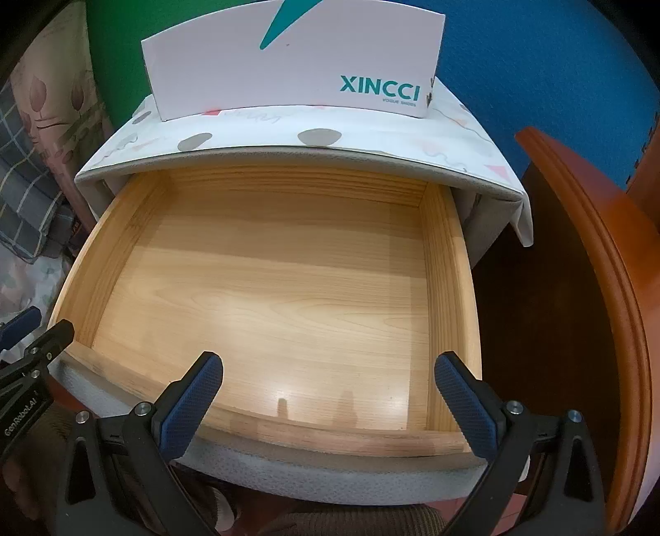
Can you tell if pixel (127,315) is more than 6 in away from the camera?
yes
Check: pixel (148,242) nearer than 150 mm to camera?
no
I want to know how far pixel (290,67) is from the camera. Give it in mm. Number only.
160
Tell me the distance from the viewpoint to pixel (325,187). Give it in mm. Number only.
310
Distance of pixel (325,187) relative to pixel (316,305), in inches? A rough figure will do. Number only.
6
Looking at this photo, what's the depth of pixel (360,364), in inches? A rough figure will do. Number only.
9
